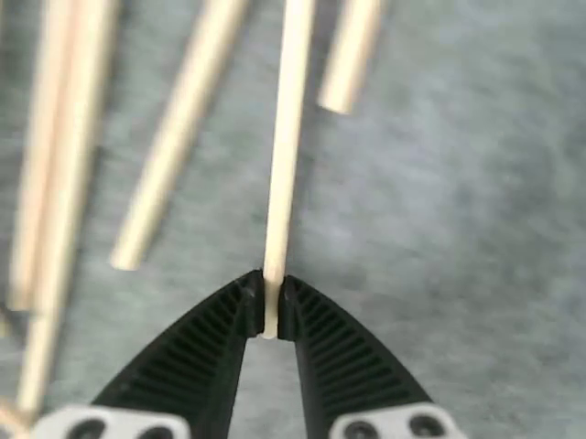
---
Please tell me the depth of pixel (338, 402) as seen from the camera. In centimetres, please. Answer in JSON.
{"value_cm": 8.3}
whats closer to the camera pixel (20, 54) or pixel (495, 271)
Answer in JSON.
{"value": "pixel (20, 54)"}
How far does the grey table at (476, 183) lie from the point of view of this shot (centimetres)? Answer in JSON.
{"value_cm": 11.6}
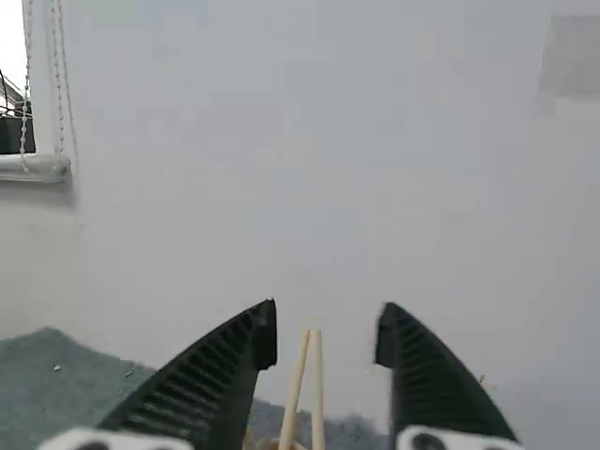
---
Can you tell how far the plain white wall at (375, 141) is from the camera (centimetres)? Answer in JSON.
{"value_cm": 37.1}
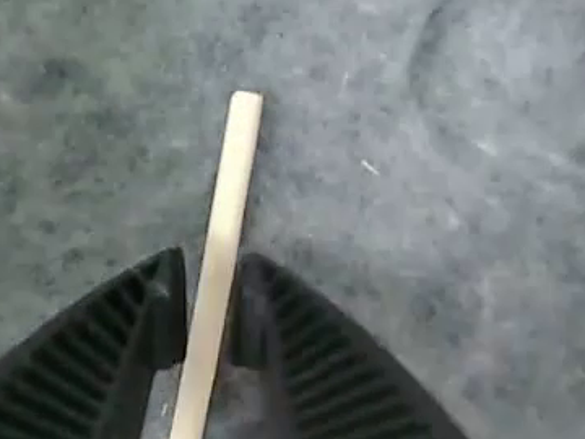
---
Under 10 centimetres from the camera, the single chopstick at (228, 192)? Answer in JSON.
{"value": false}
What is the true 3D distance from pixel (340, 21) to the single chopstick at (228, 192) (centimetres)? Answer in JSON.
{"value_cm": 3.8}
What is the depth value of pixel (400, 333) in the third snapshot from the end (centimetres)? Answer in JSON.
{"value_cm": 13.8}
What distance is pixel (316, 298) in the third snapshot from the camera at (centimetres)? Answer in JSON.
{"value_cm": 11.5}
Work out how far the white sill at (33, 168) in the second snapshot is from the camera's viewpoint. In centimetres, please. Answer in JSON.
{"value_cm": 54.2}
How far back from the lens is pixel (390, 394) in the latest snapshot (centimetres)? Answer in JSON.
{"value_cm": 9.7}
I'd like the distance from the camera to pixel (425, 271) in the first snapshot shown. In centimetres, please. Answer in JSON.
{"value_cm": 12.8}
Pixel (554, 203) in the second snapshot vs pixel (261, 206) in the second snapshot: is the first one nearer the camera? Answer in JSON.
{"value": true}
